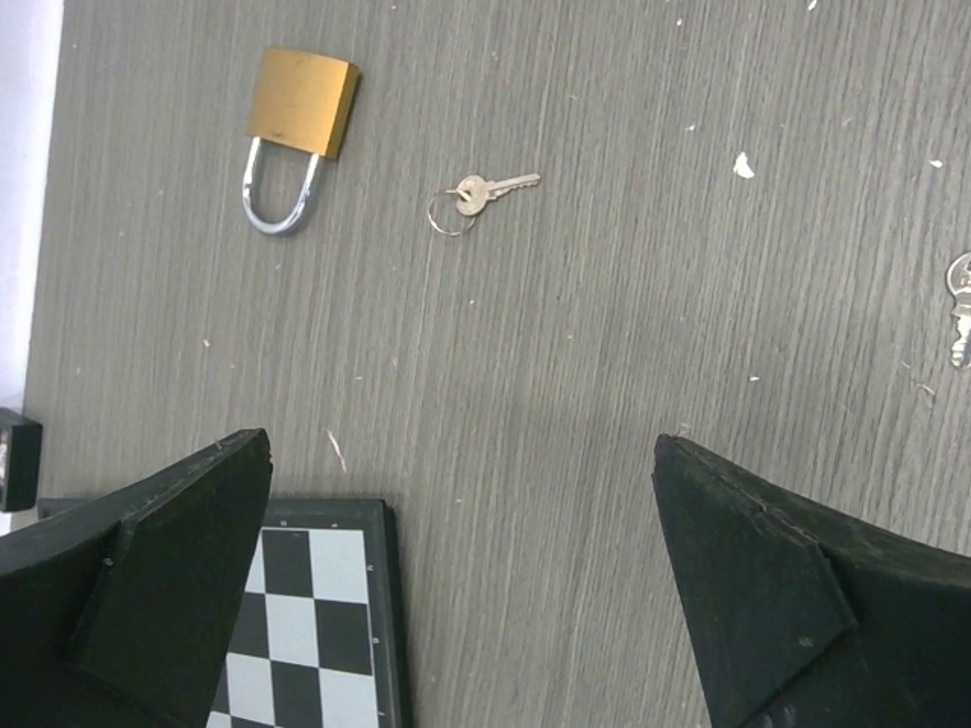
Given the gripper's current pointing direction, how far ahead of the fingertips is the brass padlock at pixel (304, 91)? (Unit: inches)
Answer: 10.1 in
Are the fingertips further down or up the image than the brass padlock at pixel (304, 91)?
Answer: Down
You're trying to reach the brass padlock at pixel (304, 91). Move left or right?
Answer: Left
